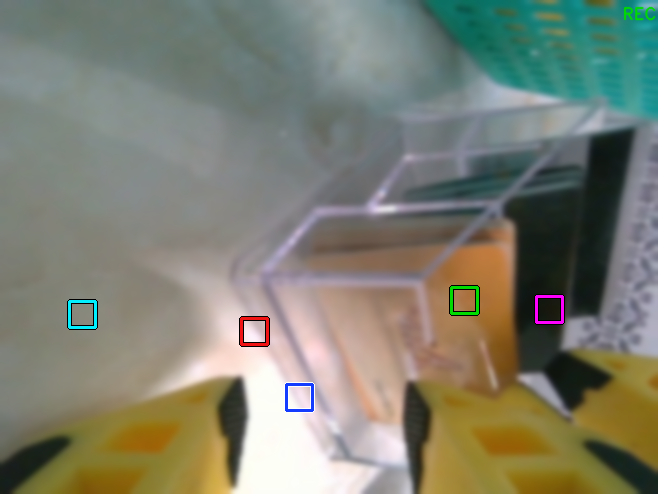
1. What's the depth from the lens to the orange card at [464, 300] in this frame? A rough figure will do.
Its depth is about 4 inches.
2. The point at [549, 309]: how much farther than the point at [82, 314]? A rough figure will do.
The point at [549, 309] is farther by 2 inches.
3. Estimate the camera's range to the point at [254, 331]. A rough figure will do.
5 inches from the camera.
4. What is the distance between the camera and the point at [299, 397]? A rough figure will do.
Depth: 6 inches.
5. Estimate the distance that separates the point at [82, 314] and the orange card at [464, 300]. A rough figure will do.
About 4 inches.
